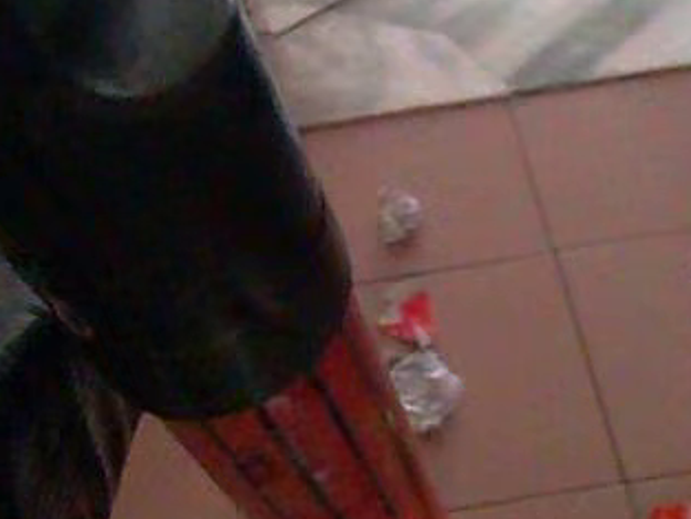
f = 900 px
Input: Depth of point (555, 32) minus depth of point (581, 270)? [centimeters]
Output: 25.3 centimetres
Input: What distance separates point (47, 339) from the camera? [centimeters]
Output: 7.1 centimetres
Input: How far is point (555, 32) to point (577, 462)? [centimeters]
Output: 63.4 centimetres
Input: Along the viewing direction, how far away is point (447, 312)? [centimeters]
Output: 97.4 centimetres
